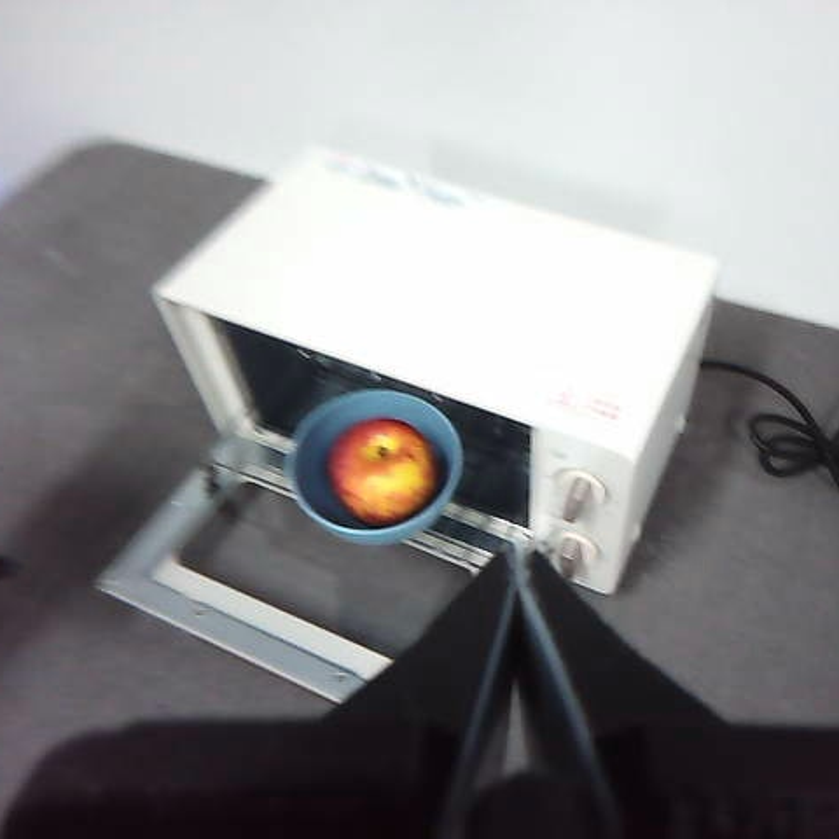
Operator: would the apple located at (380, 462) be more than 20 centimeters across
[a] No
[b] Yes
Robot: [a]
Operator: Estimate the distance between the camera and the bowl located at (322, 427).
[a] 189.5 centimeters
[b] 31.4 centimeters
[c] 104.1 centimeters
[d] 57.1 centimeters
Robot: [d]
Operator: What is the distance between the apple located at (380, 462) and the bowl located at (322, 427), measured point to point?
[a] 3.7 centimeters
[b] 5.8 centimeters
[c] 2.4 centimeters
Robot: [b]
